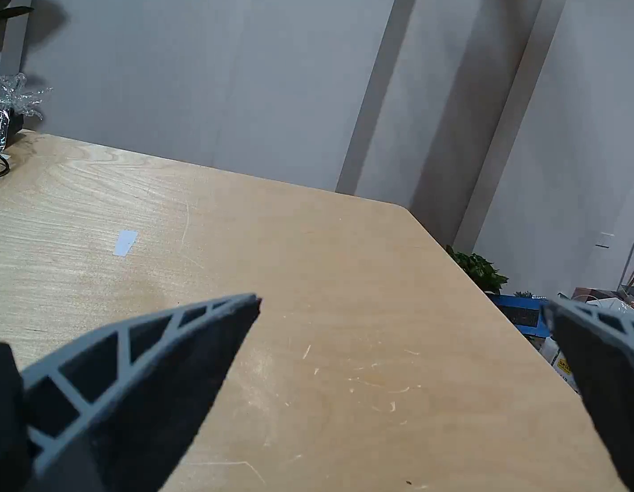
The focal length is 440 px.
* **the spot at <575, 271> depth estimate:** 2391 millimeters.
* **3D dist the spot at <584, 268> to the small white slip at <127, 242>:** 2693 millimeters.
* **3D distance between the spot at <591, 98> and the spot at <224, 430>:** 2307 millimeters.
